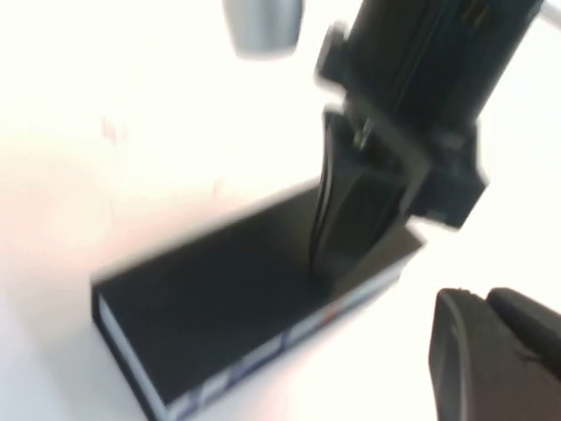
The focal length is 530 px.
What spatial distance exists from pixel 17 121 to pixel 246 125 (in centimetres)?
14.1

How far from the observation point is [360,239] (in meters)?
0.241

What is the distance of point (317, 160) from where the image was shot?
37.1cm

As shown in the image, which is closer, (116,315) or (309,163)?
(116,315)

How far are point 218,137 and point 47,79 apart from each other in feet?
0.361

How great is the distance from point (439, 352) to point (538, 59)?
1.796 feet

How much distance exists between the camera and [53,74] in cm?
33.7

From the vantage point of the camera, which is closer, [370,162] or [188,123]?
[370,162]

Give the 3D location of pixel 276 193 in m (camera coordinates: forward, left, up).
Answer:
(0.341, 0.001, 0.019)

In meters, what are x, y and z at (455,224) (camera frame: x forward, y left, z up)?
(0.170, -0.057, -0.001)

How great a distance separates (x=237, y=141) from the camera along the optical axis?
0.355 meters

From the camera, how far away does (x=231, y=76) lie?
1.284ft

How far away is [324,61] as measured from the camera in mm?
210

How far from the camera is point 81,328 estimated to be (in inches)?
10.06

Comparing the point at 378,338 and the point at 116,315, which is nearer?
the point at 116,315

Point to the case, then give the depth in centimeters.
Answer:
(219, 307), 24.4 centimeters

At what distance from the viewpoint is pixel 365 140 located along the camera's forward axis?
8.23 inches

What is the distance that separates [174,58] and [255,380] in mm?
237
